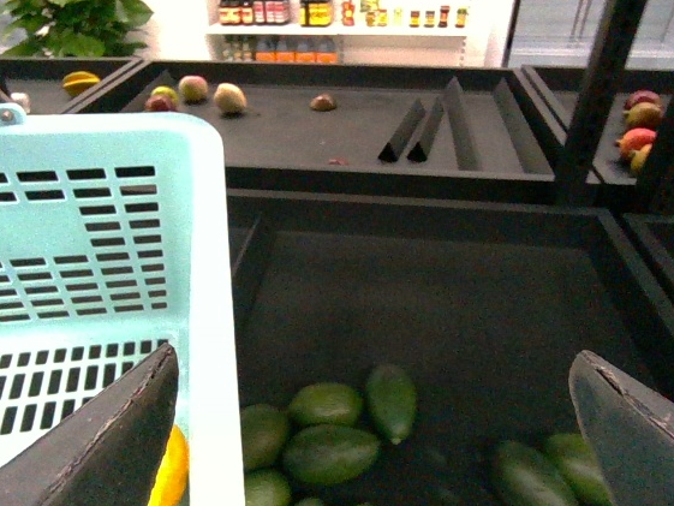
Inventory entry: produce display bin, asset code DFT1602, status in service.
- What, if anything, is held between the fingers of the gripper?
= Nothing is held between the fingers.
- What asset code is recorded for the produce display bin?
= DFT1602
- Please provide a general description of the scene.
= The scene appears to be a produce display with black bins, several green, oval items resting in the nearest bin, and a pale, slotted plastic crate at the left. Further back, a few reddish and yellowish round items lie in other bins. A white shelf holding rows of bottles and jars stands in the background.
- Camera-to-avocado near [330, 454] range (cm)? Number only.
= 47.5
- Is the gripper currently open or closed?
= The gripper is open, with its two fingers set wide apart.
